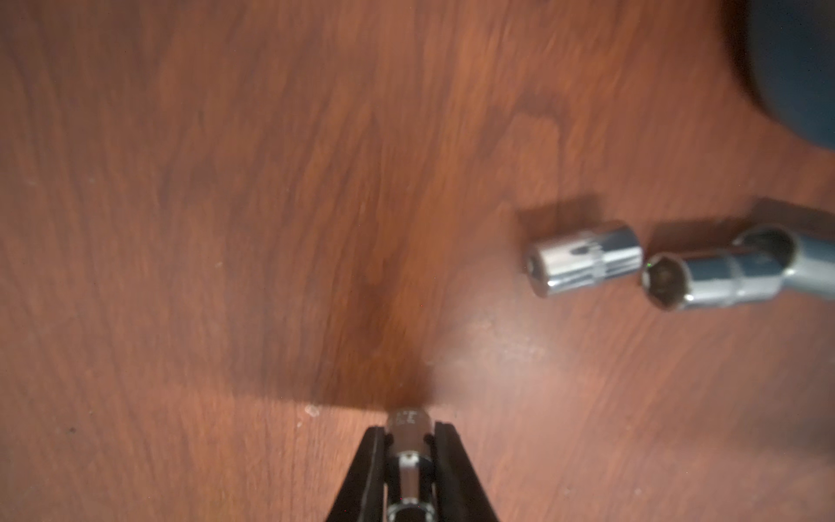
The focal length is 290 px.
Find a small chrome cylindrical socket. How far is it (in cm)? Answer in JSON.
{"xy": [572, 262], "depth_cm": 7.8}
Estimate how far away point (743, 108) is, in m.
0.082
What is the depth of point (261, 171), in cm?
8.3
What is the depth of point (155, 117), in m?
0.078
